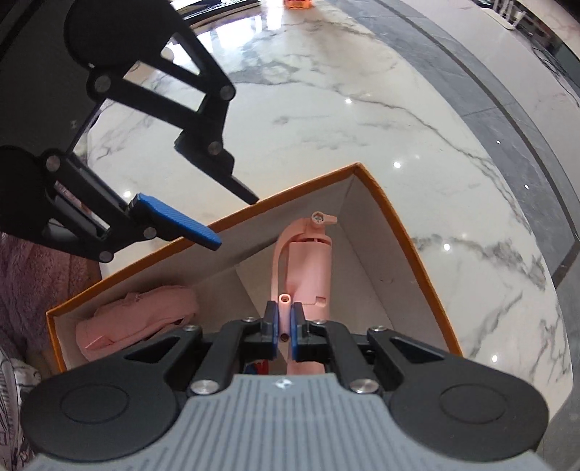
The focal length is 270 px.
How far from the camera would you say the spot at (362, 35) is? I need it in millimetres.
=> Around 408 millimetres
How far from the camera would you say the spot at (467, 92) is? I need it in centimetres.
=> Around 90.2 centimetres
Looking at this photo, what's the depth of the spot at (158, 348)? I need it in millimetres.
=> Around 72 millimetres
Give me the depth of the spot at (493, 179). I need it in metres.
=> Around 0.314 metres
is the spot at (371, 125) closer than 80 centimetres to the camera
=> Yes
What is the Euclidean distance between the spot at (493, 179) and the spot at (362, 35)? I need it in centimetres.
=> Around 37.0 centimetres
